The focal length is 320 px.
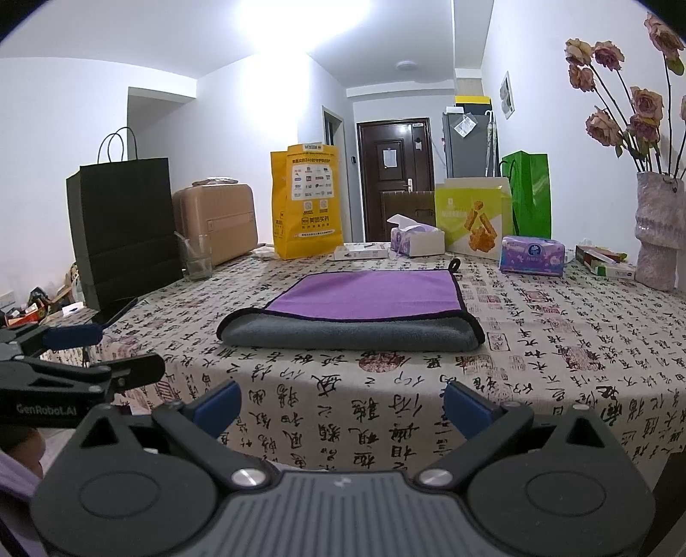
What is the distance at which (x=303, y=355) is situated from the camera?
0.328m

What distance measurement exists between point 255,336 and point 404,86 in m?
5.060

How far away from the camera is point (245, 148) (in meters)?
2.984

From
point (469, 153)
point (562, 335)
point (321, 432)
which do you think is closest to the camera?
point (321, 432)

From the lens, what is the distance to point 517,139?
191.1 centimetres

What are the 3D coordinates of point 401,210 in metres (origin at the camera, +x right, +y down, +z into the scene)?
(0.273, -0.479, 1.479)

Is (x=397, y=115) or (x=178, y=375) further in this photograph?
(x=397, y=115)

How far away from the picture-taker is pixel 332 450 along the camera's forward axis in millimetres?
284

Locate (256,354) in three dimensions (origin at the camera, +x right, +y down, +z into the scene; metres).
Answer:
(-0.096, 0.050, 0.336)

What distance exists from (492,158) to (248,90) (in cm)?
270.6

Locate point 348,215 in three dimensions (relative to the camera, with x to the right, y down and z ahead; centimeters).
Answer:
(5.7, -130.8, 434.9)

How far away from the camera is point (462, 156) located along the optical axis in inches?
114.28

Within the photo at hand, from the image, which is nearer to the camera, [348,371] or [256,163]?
[348,371]

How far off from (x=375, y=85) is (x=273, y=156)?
448.7 centimetres

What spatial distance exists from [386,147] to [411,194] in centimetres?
376.4

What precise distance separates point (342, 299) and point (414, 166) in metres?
4.809

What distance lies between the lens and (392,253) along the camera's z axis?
2.680ft

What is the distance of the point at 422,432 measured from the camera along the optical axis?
0.824 feet

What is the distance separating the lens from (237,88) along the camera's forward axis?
2.773 meters

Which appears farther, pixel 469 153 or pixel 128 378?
pixel 469 153

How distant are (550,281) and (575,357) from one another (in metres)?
0.307

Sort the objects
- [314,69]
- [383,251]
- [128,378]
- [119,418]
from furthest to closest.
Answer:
[314,69] → [383,251] → [128,378] → [119,418]

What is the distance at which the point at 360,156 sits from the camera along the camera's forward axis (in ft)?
15.597
